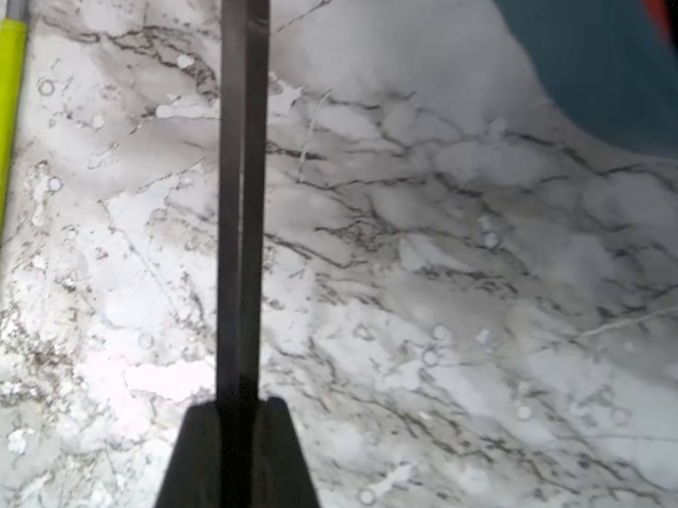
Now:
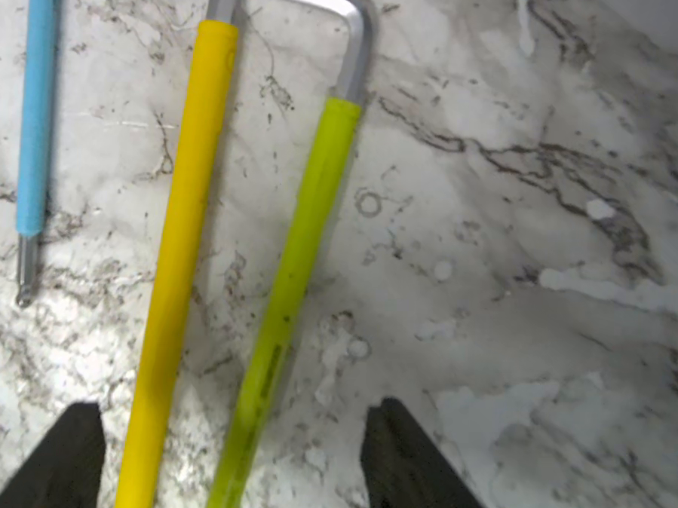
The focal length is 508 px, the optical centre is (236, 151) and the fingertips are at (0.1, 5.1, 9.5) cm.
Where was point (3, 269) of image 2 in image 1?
out of view
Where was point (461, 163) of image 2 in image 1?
[98, 49]
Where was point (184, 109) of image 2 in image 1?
out of view
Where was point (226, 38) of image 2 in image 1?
out of view
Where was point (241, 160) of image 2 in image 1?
out of view
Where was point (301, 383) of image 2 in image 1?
[21, 215]
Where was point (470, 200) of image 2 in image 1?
[107, 71]
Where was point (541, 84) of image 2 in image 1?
out of view
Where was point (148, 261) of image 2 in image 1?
out of view
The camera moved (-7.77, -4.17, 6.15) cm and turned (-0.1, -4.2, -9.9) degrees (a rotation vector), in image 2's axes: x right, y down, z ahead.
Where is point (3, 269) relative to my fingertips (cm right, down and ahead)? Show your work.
In image 1: out of view, so can't triangulate
Depth ≈ 12.8 cm
Right of the camera ≈ -5.9 cm
Down from the camera ≈ 2.8 cm
From the fingertips = (right, down, depth) − fingertips = (-5.9, 2.8, 12.8) − (0.1, 5.1, 9.5) = (-6.0, -2.3, 3.3) cm
Would closing now pinch that exact spot? no
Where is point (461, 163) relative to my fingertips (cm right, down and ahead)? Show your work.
In image 1: (98, 49)
Lens distortion: small
With the camera's turn undone = (98, 49) rotated by (0.1, 4.2, 9.9) degrees = (156, 31)
Shift in x = 156 − 461 = -305 px
Pixels from centre = 156 − 236 = -80 px
Depth = (focal length × move right − pixels from centre × move ahead) ÷ shift = (508 × (-7.77) − (-80) × 6.15) ÷ (-305) = (-3947.16 − (-492)) ÷ (-305) = -3455.16 ÷ (-305) = 11.3 cm
Right of the camera = (x − centre x) × depth ÷ focal length = (461 − 236) × 11.3 ÷ 508 = 5.0 cm
Down from the camera = (y − centre y) × depth ÷ focal length = (163 − 151) × 11.3 ÷ 508 = 0.3 cm
From the fingertips = (right, down, depth) − fingertips = (5.0, 0.3, 11.3) − (0.1, 5.1, 9.5) = (4.9, -4.8, 1.8) cm
Would closing now pinch that exact spot? no
